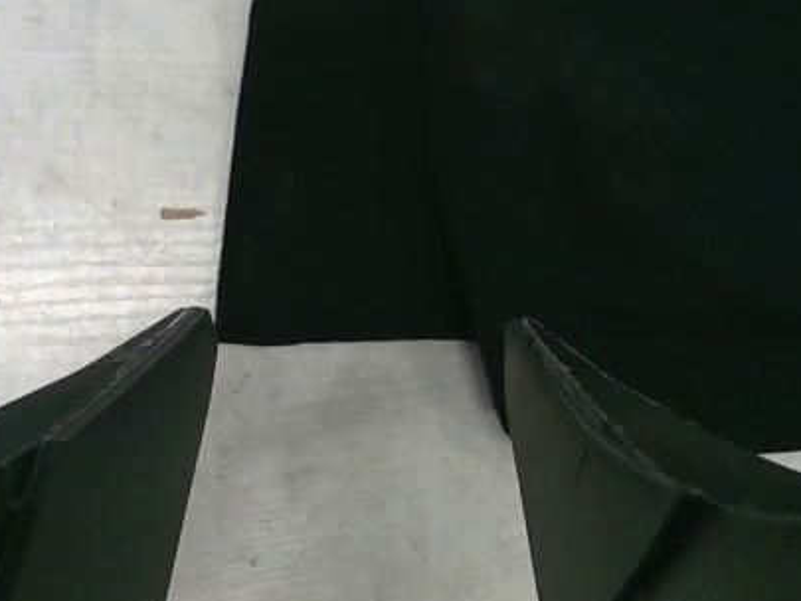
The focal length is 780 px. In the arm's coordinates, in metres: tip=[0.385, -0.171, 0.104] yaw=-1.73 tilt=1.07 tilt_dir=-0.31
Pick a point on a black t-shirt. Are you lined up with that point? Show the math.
Black t-shirt: pixel (643, 137)
Spot straight below the gripper: (289, 346)
Error right in the image: about 0.112 m
Error up in the image: about 0.070 m
Image right, in the arm's axes = (cos(yaw), sin(yaw)) = (cos(-1.73), sin(-1.73)) = (-0.159, -0.987)
Image up, in the arm's axes = (-sin(yaw), cos(yaw)) = (0.987, -0.159)
Move = error right * image right + error up * image up = 0.112 * (-0.159, -0.987) + 0.070 * (0.987, -0.159) = (0.051, -0.122) m
New position = tip + move = (0.385, -0.171) + (0.051, -0.122) = (0.436, -0.293) m
Distance to move = sqrt(0.051^2 + (-0.122)^2) = 0.132 m
Lined up (within 0.02 m)? 0.132 >= 0.02, so no
